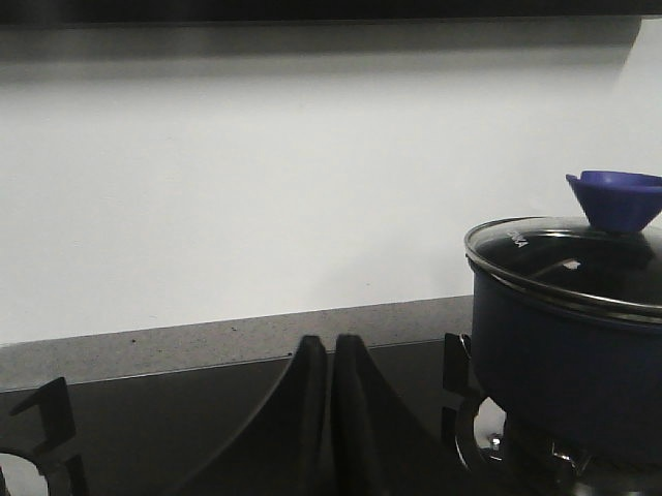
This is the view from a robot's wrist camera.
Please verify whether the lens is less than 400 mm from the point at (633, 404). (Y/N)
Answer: Y.
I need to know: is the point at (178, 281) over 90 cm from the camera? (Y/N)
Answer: N.
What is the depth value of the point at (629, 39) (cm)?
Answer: Approx. 55 cm.
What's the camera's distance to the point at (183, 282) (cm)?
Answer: Approx. 54 cm.
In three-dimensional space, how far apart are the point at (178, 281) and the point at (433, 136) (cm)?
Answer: Approx. 31 cm.
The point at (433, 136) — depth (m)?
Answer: Approx. 0.54 m.
